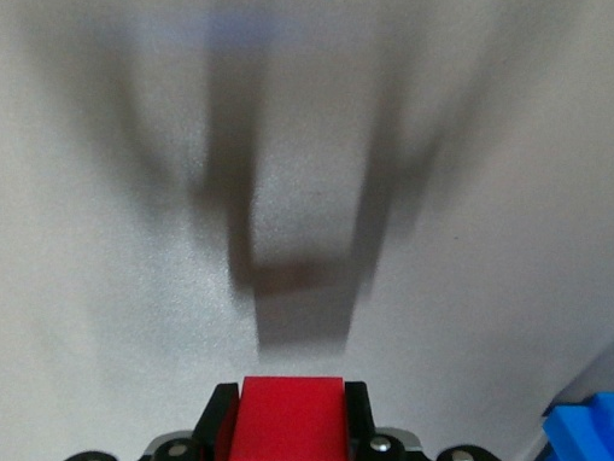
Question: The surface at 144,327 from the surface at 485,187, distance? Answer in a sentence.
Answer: The Euclidean distance from the surface at 144,327 to the surface at 485,187 measures 0.133 m.

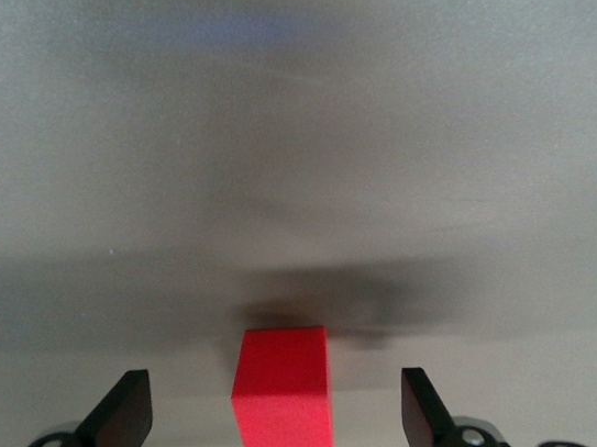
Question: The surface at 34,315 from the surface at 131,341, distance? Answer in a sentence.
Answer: The Euclidean distance from the surface at 34,315 to the surface at 131,341 measures 0.041 m.

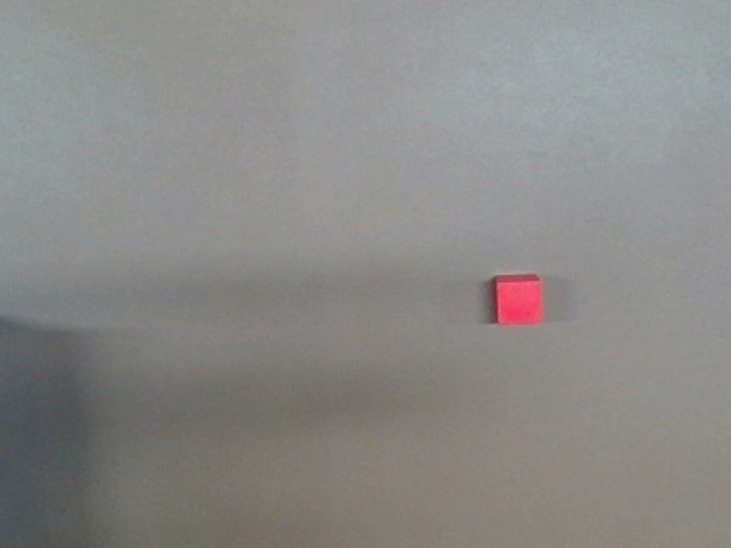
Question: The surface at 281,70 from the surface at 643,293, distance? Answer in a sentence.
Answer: The Euclidean distance from the surface at 281,70 to the surface at 643,293 measures 0.347 m.

